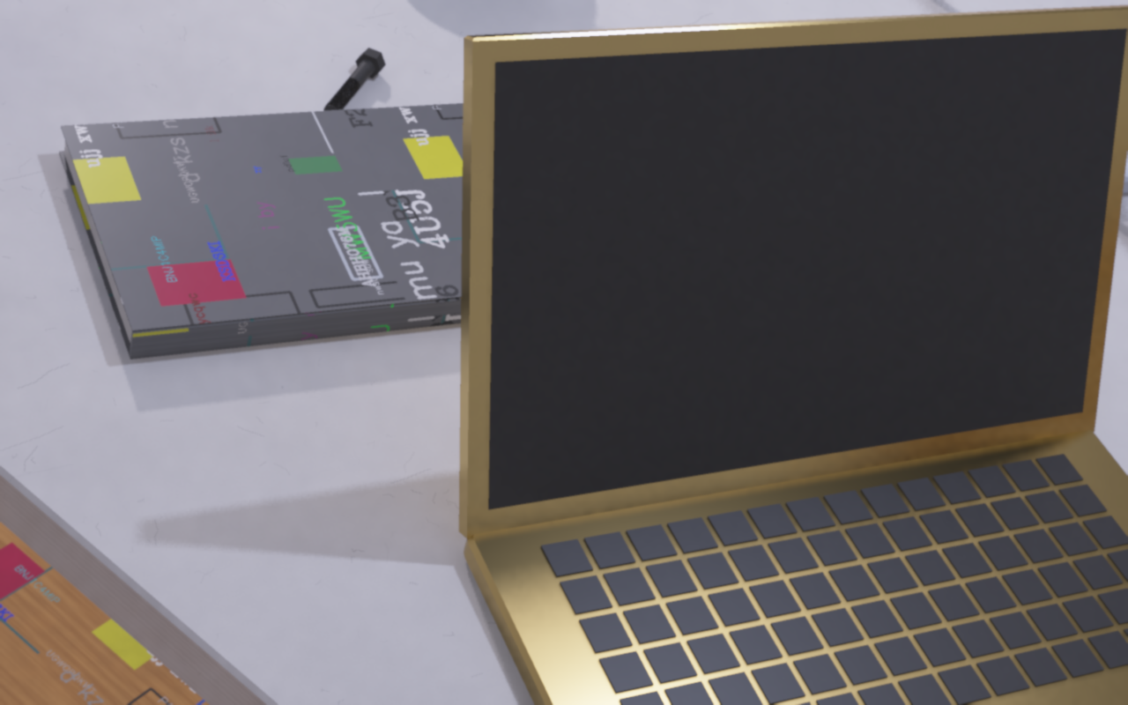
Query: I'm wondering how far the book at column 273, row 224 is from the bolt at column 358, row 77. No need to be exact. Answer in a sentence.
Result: Taking depth into account, the bolt at column 358, row 77 and the book at column 273, row 224 are 14 cm apart.
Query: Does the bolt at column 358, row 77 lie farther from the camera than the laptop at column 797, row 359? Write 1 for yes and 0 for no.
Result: 1
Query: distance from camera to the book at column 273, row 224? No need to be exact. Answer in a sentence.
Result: The camera is separated from the book at column 273, row 224 by 85 cm.
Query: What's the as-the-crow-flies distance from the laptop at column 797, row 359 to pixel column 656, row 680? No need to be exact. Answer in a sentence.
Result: The distance separating the laptop at column 797, row 359 and pixel column 656, row 680 is roughly 16 cm.
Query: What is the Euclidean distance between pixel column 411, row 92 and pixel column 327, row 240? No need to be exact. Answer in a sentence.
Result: The Euclidean distance from pixel column 411, row 92 to pixel column 327, row 240 measures 15 cm.
